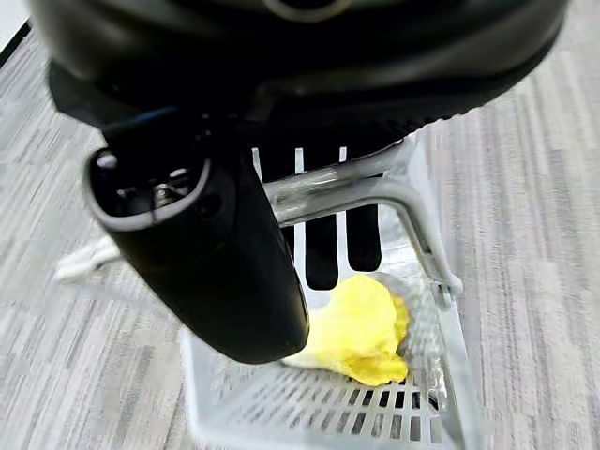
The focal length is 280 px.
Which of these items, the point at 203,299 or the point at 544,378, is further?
the point at 544,378

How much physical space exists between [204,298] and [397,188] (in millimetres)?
90

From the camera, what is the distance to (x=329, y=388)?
1.183 feet

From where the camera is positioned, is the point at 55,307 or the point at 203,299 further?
the point at 55,307

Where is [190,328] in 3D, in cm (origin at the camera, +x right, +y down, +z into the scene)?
(-2.8, 2.4, 7.4)

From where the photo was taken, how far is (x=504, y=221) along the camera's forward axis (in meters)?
0.629

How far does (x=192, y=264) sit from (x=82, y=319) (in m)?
0.987

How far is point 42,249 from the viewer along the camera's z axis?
3.222 feet

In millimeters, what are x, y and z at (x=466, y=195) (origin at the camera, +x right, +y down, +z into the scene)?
(399, -94, 676)

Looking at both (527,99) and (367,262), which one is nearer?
(367,262)

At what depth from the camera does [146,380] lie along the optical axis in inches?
26.92

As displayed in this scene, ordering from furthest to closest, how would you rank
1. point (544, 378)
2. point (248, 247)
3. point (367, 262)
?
point (544, 378) → point (367, 262) → point (248, 247)

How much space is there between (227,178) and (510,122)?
3.019 feet

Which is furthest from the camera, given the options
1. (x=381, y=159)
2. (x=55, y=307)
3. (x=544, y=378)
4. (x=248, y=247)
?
(x=55, y=307)

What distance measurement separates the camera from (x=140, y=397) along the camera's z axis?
26.35 inches

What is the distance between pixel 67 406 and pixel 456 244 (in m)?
1.024

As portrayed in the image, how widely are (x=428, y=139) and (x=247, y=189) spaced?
2.736 ft

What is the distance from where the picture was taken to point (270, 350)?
8.3 cm

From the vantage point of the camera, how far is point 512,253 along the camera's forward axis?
0.597 metres

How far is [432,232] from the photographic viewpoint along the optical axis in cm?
15.3

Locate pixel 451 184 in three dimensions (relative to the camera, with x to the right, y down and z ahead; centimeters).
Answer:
(37.5, -12.5, 69.7)

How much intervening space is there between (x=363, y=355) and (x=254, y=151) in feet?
1.127

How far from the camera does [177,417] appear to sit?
628mm
